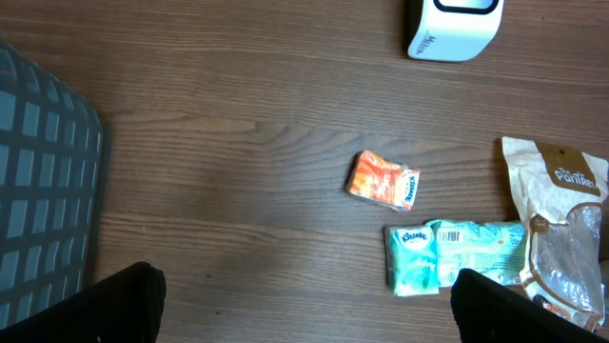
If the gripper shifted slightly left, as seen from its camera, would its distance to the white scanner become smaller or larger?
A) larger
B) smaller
A) larger
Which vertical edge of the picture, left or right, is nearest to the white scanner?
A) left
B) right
B) right
